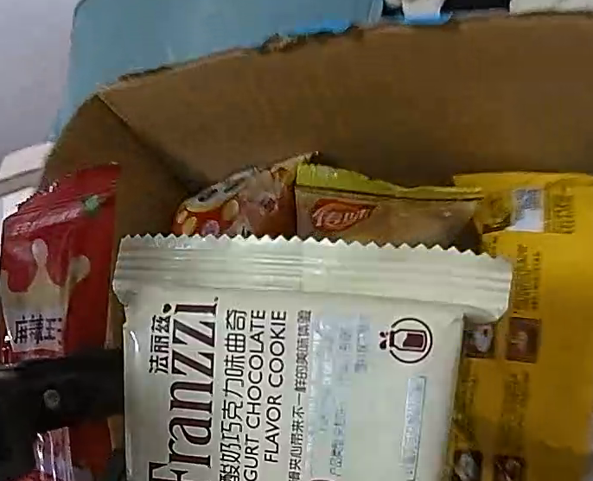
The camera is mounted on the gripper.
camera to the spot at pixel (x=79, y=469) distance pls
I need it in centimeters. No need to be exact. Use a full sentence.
In this image, the depth of the spot at pixel (x=79, y=469) is roughly 13cm.
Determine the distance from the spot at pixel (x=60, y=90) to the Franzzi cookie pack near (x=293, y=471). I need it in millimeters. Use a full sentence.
The segment joining the spot at pixel (x=60, y=90) and the Franzzi cookie pack near (x=293, y=471) has a length of 1577mm.
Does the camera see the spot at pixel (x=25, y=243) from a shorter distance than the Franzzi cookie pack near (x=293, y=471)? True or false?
false
